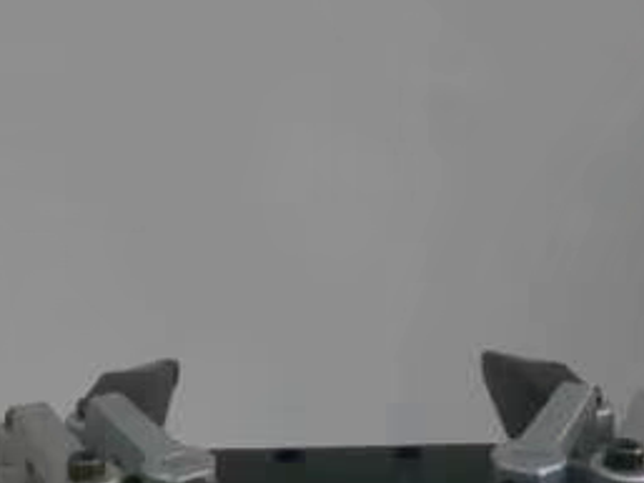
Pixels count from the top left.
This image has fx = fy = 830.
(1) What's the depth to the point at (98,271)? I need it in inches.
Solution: Around 18.6 inches
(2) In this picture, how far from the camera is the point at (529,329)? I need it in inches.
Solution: Around 19.5 inches
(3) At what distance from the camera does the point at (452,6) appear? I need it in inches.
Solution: Around 17.5 inches
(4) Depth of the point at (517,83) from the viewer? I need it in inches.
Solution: Around 18.0 inches
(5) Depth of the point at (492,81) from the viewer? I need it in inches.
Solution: Around 18.0 inches
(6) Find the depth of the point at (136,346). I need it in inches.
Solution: Around 19.1 inches
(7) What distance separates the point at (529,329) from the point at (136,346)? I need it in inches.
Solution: Around 9.1 inches
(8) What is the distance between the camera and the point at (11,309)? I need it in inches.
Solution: Around 18.8 inches
